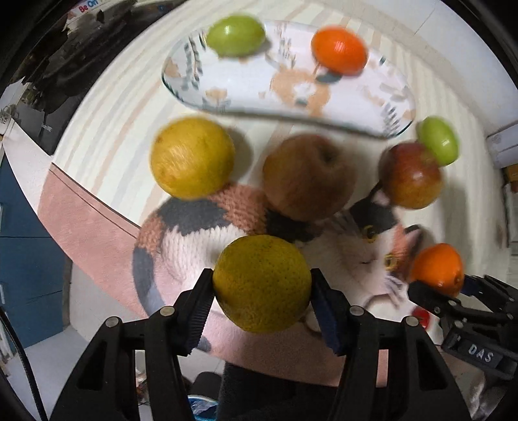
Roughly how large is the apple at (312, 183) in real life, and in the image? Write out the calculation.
Actual size ≈ 5.7 cm
Edge pixels: (276, 148), (339, 210)
Apparent size = √((339 - 276)² + (210 - 148)²) = 88 px
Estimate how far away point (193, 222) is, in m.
0.16
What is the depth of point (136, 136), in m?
0.17
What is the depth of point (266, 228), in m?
0.16
